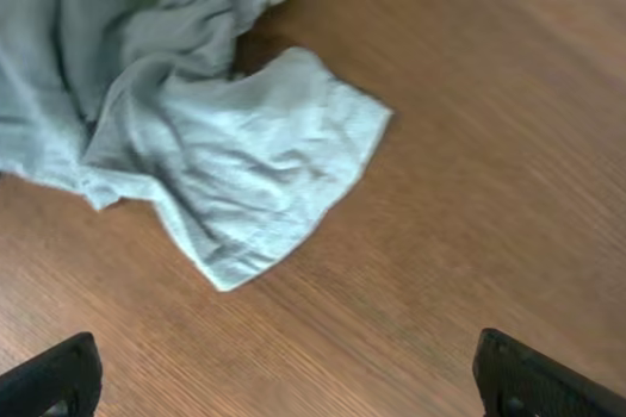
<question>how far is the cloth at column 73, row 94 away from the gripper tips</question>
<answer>about 20 centimetres</answer>
